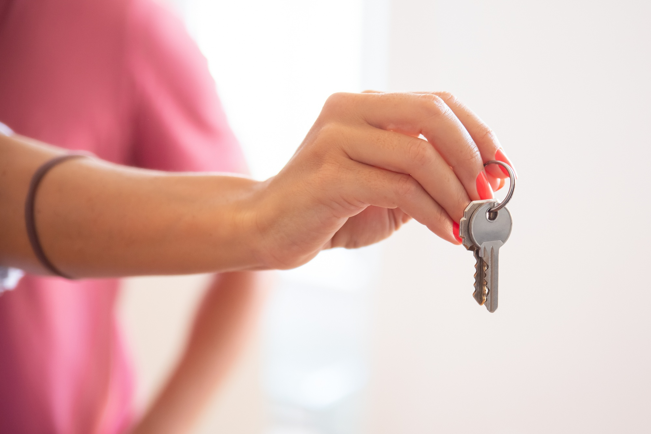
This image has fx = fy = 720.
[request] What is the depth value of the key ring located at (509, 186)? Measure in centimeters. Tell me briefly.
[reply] It's 36.2 centimeters away.
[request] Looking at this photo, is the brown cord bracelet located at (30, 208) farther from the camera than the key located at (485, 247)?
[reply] Yes
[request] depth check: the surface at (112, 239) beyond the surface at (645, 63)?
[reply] No
